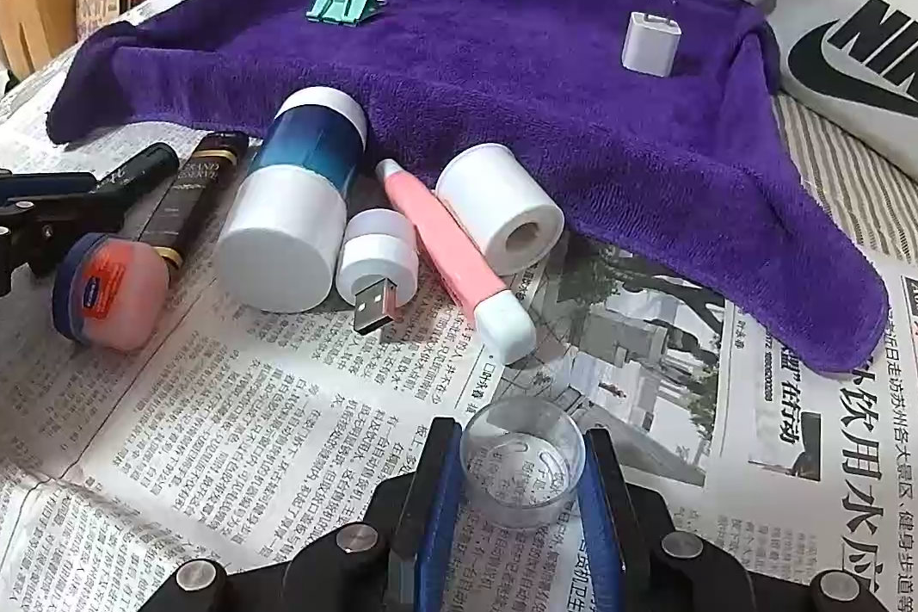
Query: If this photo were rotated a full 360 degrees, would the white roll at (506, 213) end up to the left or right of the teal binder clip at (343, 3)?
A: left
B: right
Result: B
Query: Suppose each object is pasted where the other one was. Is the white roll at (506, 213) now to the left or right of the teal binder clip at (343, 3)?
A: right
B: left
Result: B
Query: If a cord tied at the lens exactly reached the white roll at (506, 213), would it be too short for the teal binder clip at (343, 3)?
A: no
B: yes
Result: B
